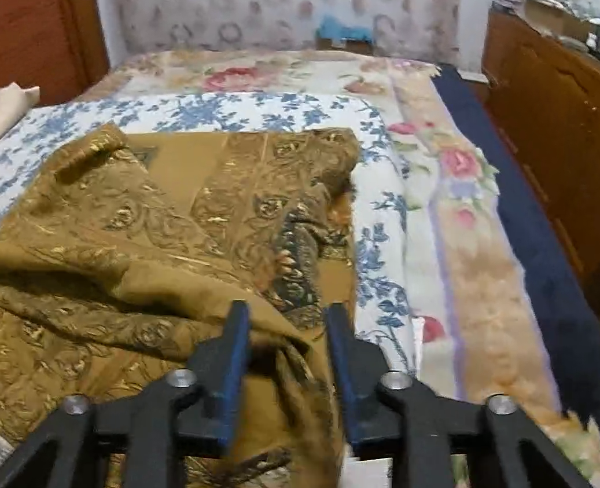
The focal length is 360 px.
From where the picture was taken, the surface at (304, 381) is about 15 cm away.
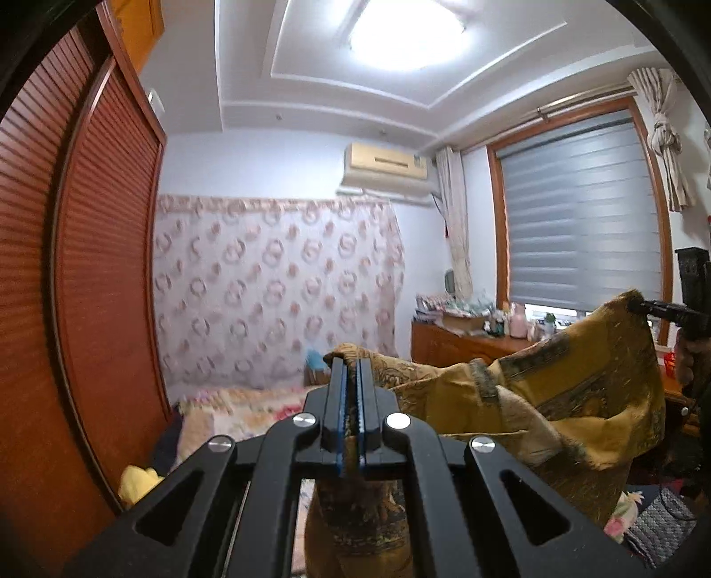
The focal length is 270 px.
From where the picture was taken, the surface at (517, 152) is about 179 cm away.
